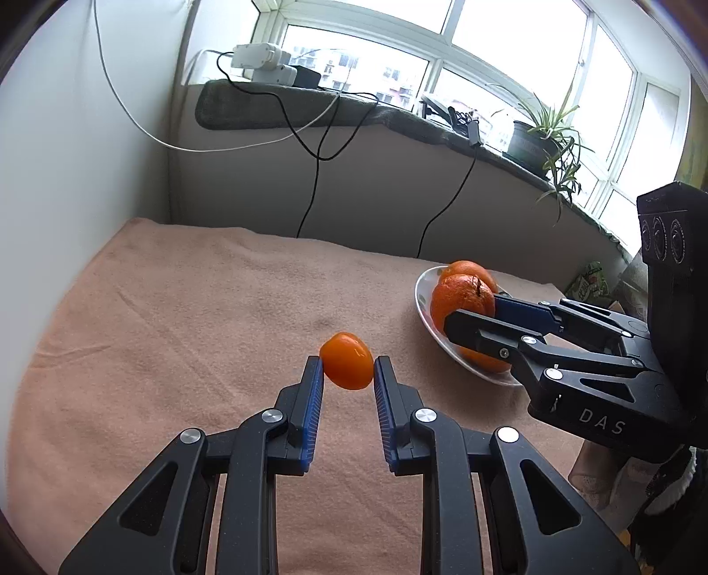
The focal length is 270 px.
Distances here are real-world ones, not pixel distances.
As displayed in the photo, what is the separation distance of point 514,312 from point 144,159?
0.476 meters

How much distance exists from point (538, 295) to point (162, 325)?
0.578m

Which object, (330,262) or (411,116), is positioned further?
(411,116)

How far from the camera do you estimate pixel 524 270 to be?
64.4 cm

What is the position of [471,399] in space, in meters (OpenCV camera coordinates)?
(0.115, 0.099, 0.226)

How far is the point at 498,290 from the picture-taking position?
0.336 metres

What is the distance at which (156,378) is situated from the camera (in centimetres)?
16.3

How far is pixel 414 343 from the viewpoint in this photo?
26.3 cm

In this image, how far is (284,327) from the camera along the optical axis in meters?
0.238

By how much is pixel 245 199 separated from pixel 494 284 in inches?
16.02

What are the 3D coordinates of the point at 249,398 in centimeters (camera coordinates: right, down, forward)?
(-7.3, 7.6, 18.0)

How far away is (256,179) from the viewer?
0.411 meters

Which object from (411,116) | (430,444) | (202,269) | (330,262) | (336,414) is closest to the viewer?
(430,444)

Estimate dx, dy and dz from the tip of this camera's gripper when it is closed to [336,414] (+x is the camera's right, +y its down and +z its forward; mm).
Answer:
(-9, 54, 59)

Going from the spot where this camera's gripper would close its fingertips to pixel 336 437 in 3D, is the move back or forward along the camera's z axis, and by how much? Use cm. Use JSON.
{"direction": "forward", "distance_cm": 4.4}

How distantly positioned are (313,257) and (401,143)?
0.850ft

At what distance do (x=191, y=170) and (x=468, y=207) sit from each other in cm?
53.1

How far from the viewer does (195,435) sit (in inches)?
2.52

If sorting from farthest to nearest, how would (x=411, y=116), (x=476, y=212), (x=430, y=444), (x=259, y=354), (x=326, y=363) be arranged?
(x=476, y=212) → (x=411, y=116) → (x=259, y=354) → (x=326, y=363) → (x=430, y=444)

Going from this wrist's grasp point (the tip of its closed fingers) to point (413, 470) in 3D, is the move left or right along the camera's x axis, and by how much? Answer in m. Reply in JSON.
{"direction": "right", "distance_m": 0.019}

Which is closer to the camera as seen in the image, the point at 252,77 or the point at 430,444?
the point at 430,444

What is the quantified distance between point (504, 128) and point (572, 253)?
2.644ft

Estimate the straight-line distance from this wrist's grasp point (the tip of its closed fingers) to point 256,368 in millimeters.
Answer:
104

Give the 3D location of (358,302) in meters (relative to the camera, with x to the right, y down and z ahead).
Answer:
(0.009, 0.008, 0.288)

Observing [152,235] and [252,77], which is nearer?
[152,235]

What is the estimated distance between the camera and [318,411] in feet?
0.312

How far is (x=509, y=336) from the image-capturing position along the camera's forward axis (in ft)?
0.371
